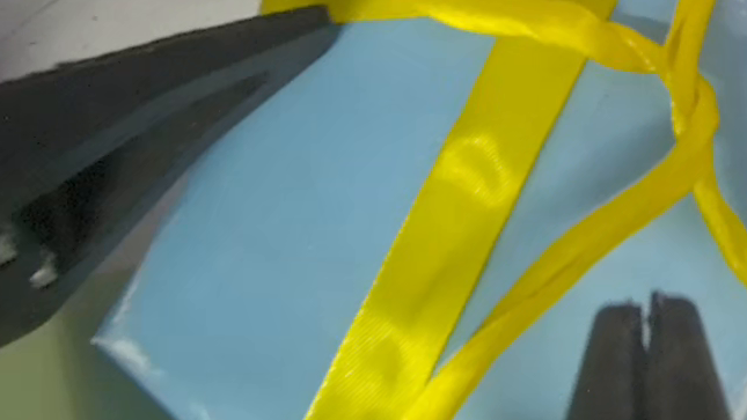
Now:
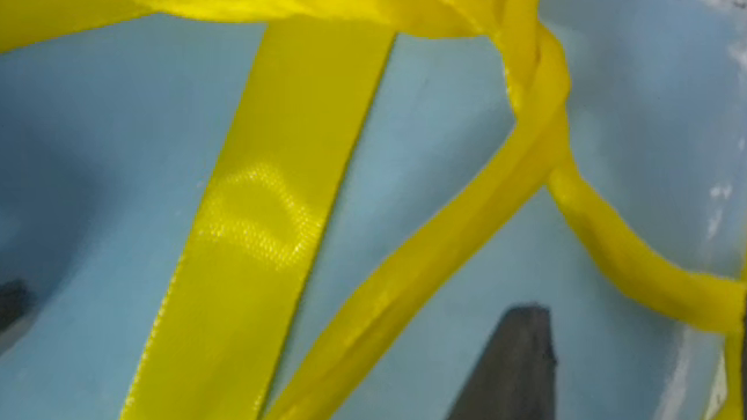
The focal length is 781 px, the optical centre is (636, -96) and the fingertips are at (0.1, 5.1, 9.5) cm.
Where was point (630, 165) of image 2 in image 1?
out of view
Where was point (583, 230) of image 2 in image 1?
[715, 230]
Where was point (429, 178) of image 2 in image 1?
[601, 166]
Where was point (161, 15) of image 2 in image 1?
[429, 19]
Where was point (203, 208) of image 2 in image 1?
[440, 158]
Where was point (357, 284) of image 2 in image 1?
[550, 236]
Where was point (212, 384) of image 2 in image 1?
[432, 283]
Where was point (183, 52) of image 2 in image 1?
[437, 46]
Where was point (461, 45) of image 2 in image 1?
[636, 77]
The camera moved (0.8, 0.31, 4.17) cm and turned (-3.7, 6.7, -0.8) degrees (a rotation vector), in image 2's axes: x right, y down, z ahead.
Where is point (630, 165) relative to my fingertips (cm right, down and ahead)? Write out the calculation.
Same point in image 1: out of view, so can't triangulate
Estimated depth ≈ 11.4 cm
Right of the camera ≈ -0.1 cm
Down from the camera ≈ 3.6 cm
Offset = (right, down, depth) - fingertips = (-0.1, 3.6, 11.4) - (0.1, 5.1, 9.5) = (-0.2, -1.5, 1.9) cm
Between the fingers? no
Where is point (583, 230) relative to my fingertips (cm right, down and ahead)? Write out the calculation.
Same point in image 1: (715, 230)
Lens distortion: small, but non-square pixels can throw off triangulation
Estimated depth ≈ 11.1 cm
Right of the camera ≈ -0.8 cm
Down from the camera ≈ 4.3 cm
Offset = (right, down, depth) - fingertips = (-0.8, 4.3, 11.1) - (0.1, 5.1, 9.5) = (-0.9, -0.8, 1.6) cm
Between the fingers? no
